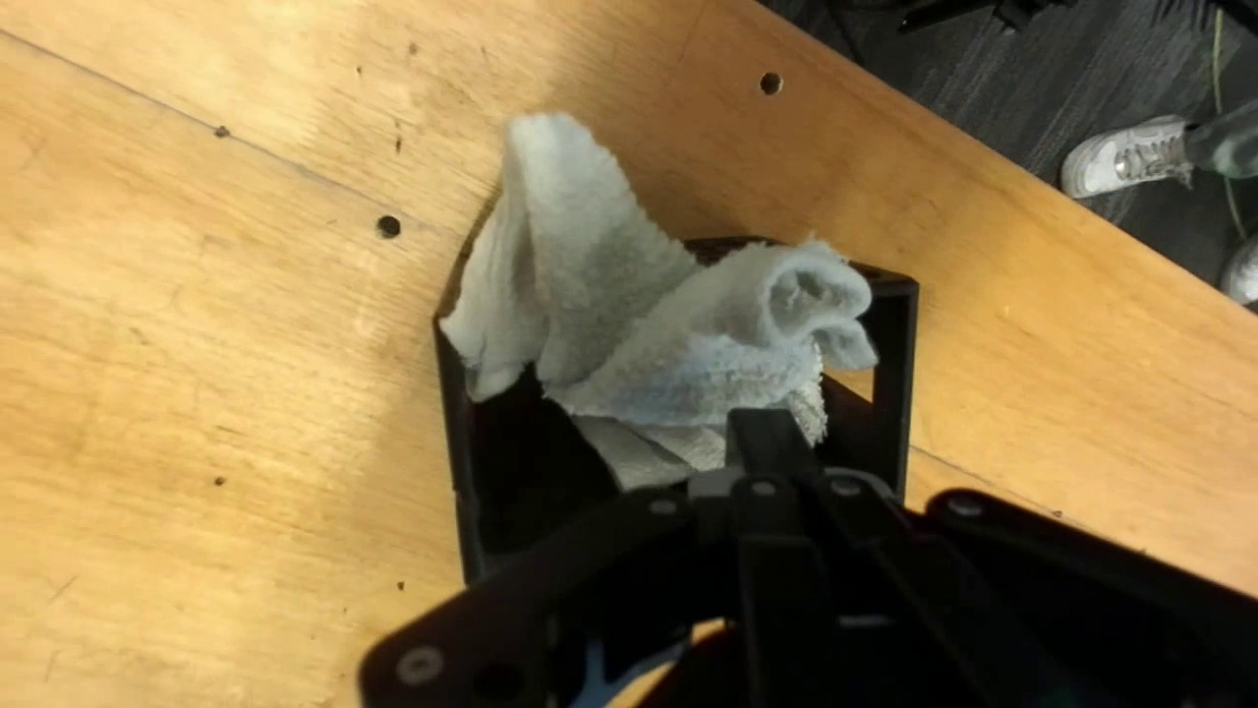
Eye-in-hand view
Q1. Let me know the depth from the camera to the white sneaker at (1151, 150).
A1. About 1235 mm

